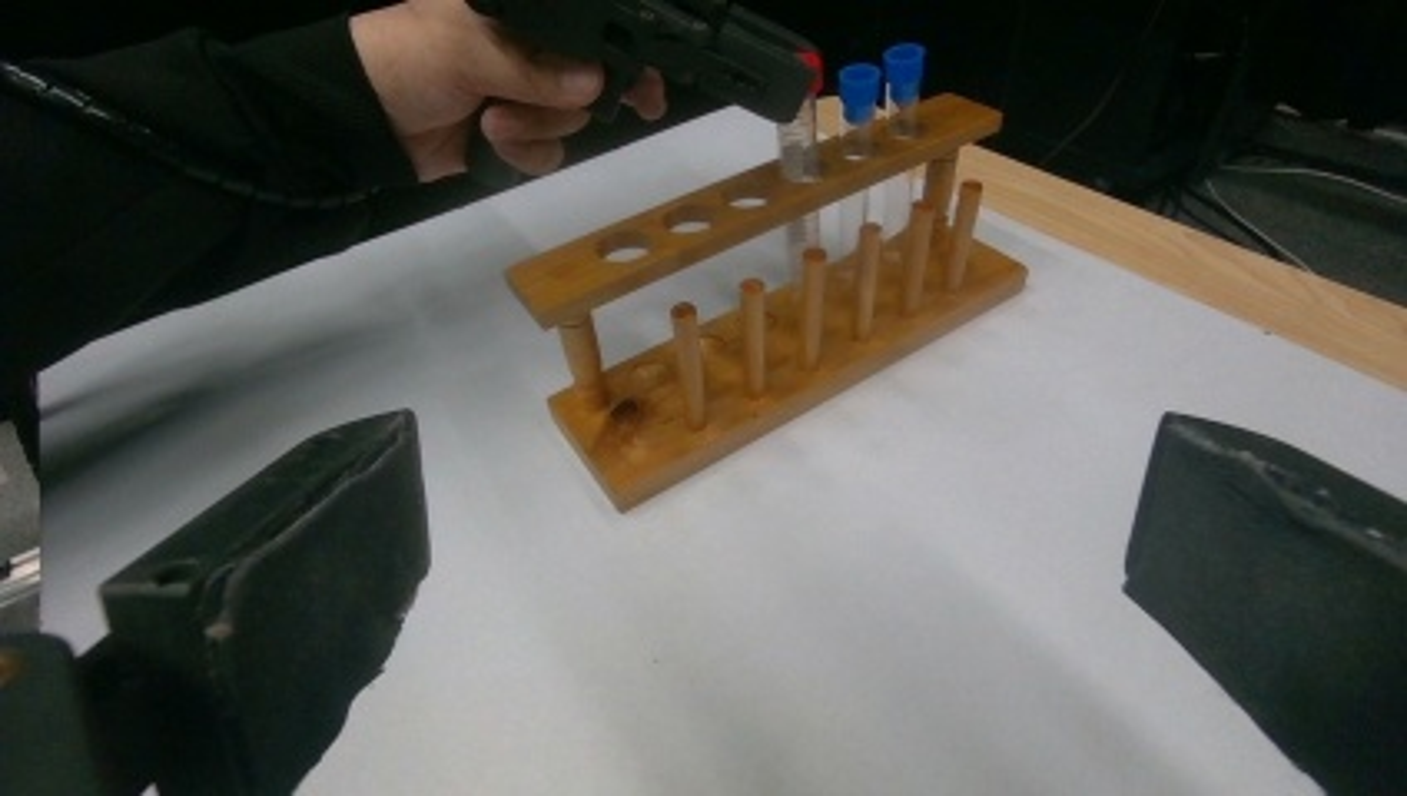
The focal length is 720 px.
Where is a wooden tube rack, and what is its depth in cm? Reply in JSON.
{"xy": [658, 412], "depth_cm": 31.1}
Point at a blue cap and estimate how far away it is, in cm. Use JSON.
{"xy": [861, 74], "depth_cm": 29.6}
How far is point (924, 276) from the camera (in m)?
0.33
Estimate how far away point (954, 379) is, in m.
0.33
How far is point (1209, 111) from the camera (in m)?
1.40
